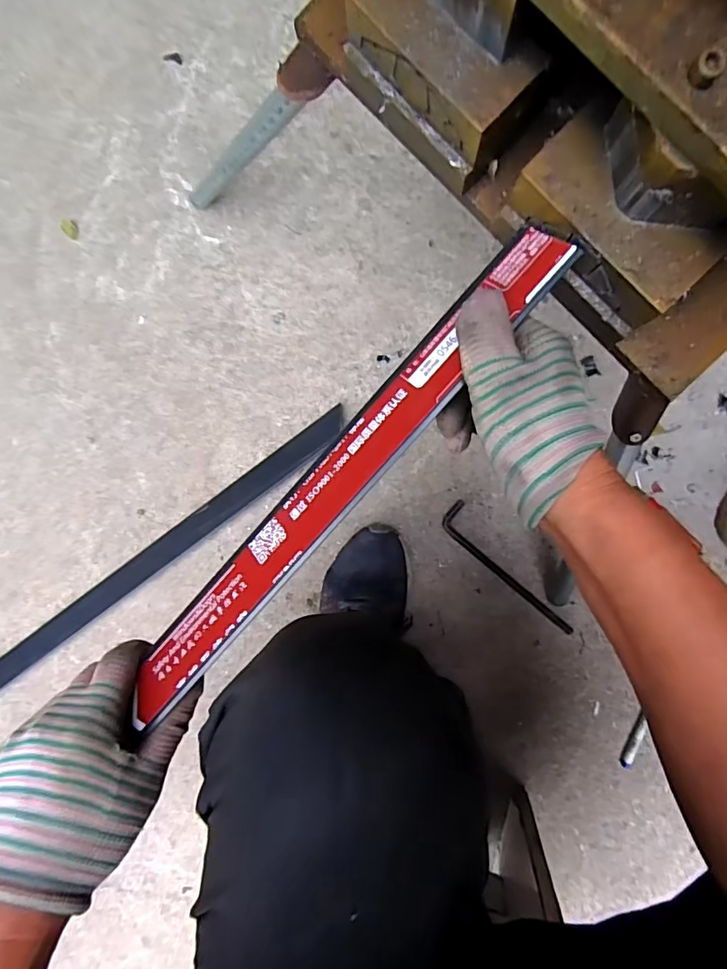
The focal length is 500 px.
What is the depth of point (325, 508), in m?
0.30
